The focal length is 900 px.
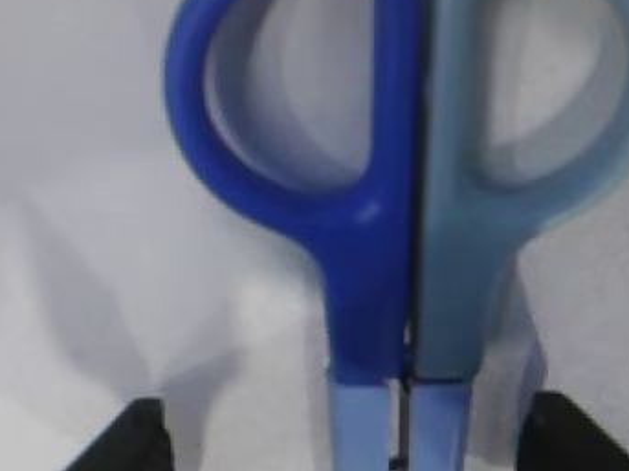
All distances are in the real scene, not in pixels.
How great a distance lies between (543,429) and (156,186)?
54 millimetres

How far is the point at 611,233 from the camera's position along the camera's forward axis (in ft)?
0.352

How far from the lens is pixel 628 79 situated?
9.7 cm

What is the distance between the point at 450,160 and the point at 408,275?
0.049 feet

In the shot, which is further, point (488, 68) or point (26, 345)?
point (26, 345)

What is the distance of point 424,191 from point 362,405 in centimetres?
3.0

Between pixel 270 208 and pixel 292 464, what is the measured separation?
4.3cm

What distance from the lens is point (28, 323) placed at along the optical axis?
11.6 cm

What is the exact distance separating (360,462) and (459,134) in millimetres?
47

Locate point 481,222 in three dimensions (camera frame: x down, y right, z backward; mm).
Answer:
(-1, 19, -103)

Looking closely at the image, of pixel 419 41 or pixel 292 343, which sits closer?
pixel 419 41

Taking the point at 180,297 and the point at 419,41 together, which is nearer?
the point at 419,41

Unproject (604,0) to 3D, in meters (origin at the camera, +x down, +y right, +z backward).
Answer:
(-0.025, 0.030, -0.094)

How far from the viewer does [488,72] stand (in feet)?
0.322

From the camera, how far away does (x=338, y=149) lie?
4.02 inches

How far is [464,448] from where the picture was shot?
0.118 meters

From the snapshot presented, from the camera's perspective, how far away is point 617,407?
12.0cm

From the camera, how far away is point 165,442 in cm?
11.0

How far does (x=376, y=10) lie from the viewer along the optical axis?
91 mm

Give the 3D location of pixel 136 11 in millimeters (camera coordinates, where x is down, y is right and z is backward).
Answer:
(-24, -19, -97)

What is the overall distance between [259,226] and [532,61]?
35 millimetres
